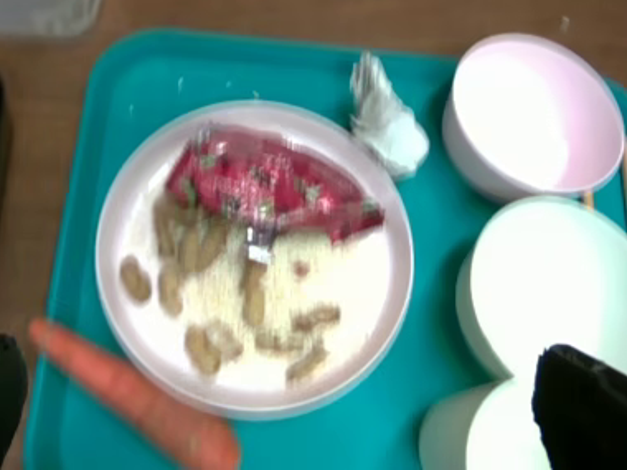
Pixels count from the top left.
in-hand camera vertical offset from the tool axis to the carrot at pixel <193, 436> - 6.2 in down.
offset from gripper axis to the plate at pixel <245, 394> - 0.8 in left and 6.3 in down.
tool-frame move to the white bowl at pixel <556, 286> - 7.1 in right, 5.8 in down and 8.3 in forward.
